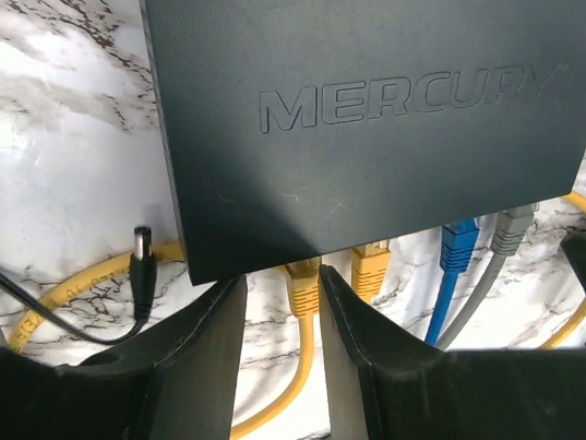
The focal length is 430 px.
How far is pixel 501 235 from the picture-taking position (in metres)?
0.194

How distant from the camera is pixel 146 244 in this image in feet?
0.464

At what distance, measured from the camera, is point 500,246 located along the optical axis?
19.6 centimetres

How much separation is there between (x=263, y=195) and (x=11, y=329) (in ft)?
0.325

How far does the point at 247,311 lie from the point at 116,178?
0.078m

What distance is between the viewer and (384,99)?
0.126m

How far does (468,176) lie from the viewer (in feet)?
0.494

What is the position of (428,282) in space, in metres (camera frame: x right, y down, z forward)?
(0.068, 0.031, 0.214)

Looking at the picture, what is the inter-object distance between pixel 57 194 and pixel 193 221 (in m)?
0.042

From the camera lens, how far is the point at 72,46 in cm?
11.1

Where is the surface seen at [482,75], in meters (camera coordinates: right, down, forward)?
(0.060, -0.046, 0.134)

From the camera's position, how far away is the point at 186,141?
11.5 centimetres

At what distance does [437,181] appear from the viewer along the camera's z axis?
0.482 feet

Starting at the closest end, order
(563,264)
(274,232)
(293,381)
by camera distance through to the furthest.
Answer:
(274,232)
(293,381)
(563,264)

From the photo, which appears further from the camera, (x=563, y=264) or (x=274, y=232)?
(x=563, y=264)

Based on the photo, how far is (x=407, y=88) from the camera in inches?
5.00

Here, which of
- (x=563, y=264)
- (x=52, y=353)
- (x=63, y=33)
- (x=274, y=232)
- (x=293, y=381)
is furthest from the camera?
(x=563, y=264)

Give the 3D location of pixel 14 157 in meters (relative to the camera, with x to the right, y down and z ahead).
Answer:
(-0.078, -0.017, 0.119)

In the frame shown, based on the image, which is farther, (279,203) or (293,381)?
(293,381)

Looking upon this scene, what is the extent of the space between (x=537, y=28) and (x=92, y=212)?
15.3 centimetres

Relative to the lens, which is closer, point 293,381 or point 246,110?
point 246,110

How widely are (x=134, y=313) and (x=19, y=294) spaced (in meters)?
0.037

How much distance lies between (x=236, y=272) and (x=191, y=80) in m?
0.059
